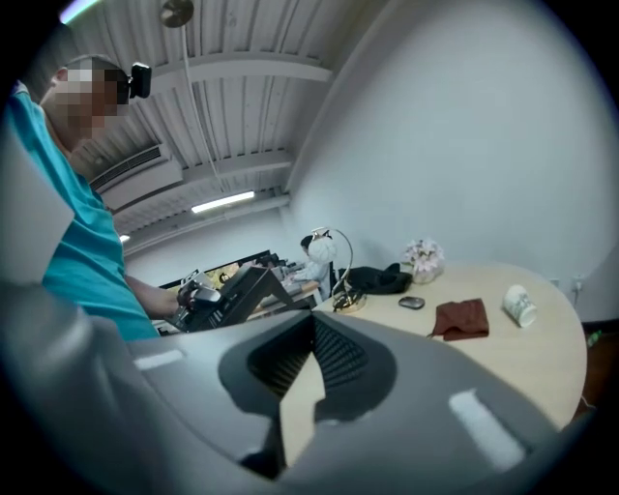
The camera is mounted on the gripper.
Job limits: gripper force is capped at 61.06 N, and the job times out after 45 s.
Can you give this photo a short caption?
Wrist view of a tabletop with assorted items
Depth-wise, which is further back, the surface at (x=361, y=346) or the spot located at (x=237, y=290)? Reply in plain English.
The spot located at (x=237, y=290) is further away.
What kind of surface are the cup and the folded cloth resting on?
They are on a light-coloured table with a rounded end.
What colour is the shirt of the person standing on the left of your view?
The person's shirt is teal blue.
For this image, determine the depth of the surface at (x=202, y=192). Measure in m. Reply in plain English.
Approximately 2.67 metres.
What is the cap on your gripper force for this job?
61.06 N
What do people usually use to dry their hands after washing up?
A towel
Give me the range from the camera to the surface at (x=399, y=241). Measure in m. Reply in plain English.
Estimated at 1.25 metres.
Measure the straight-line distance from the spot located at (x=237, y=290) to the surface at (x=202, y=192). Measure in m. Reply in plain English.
About 3.47 metres apart.
